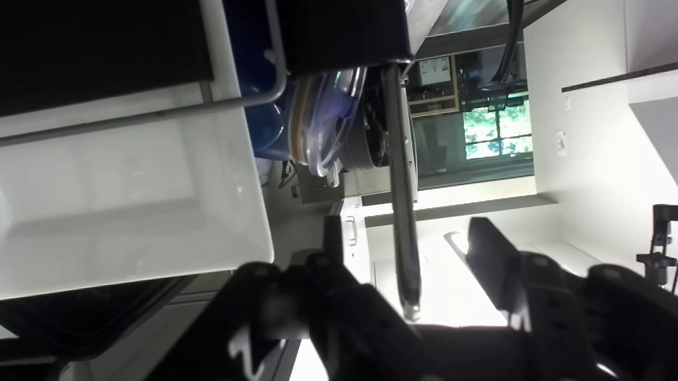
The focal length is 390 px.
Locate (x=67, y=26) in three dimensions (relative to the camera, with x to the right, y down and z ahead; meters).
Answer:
(-0.120, -0.074, 0.173)

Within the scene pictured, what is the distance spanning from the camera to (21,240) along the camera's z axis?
0.211 meters

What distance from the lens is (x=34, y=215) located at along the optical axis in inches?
8.30

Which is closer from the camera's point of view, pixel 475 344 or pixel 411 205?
pixel 475 344

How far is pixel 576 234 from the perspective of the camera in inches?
193.79

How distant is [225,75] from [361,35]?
6.4 centimetres

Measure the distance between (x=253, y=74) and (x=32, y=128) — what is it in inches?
4.42

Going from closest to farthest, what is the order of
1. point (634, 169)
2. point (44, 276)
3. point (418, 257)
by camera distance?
point (418, 257), point (44, 276), point (634, 169)

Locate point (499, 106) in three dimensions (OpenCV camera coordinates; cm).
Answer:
(237.5, -127.1, 576.2)

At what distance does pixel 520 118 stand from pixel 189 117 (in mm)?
6290

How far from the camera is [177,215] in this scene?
0.202m

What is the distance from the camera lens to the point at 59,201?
8.17 inches

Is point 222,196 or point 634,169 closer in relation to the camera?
point 222,196

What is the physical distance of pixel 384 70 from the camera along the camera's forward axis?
18.4cm

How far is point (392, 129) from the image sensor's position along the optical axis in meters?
0.173

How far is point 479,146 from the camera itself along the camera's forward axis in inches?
235.20

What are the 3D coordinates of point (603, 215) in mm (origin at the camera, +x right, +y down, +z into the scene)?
(2912, 258, 4280)

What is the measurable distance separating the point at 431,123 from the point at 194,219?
20.274 ft

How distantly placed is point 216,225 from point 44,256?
0.323ft

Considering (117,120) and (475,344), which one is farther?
(117,120)

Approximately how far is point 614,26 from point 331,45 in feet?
14.716

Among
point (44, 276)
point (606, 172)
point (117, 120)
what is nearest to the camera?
point (117, 120)

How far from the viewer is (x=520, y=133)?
227.53 inches
